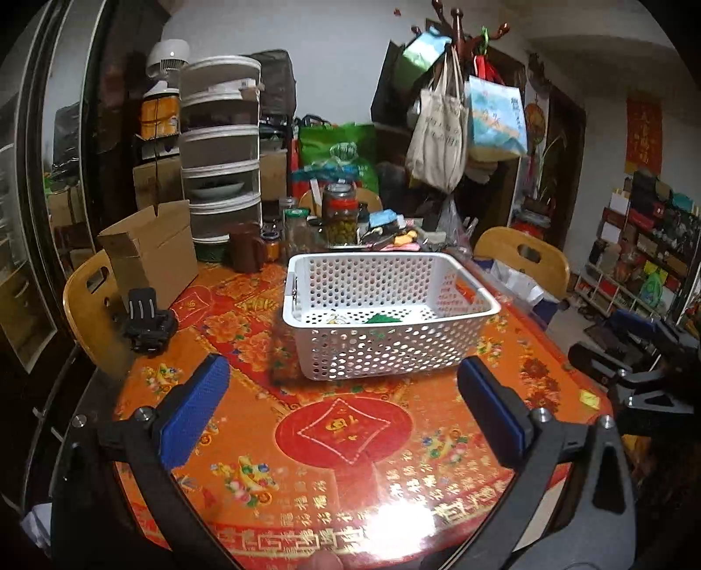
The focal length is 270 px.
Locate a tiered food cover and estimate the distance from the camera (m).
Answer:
(221, 149), 0.594 m

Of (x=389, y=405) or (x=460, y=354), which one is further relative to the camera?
(x=460, y=354)

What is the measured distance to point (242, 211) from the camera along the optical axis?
70.7 cm

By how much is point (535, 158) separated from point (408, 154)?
1883 mm

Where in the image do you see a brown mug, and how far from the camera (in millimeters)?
[248, 248], 650 millimeters

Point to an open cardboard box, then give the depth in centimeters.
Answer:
(149, 254), 43.6 centimeters

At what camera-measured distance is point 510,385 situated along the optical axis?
1.213 ft

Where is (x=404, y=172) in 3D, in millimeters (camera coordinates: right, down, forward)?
(325, -556, 1330)

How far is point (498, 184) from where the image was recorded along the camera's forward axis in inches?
46.10

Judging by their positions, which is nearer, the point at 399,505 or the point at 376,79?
the point at 399,505

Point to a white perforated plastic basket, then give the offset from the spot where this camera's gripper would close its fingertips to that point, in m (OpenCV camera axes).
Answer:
[386,351], offset (0.057, 0.062, 0.216)

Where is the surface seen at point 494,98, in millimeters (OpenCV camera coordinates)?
(594, -703, 759)

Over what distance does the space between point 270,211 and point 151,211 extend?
2.165 ft

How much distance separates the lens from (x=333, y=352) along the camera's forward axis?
0.340 meters

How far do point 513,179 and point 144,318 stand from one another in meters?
2.615

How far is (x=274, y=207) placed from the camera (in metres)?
1.179

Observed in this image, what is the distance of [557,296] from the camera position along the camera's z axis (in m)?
0.658

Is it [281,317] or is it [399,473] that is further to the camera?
[281,317]

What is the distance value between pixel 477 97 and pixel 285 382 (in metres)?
1.102

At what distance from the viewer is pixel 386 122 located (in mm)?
1026

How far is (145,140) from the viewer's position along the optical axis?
87.0cm

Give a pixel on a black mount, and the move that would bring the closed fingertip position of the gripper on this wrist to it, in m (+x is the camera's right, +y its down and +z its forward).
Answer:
(147, 325), offset (-0.350, 0.049, 0.257)
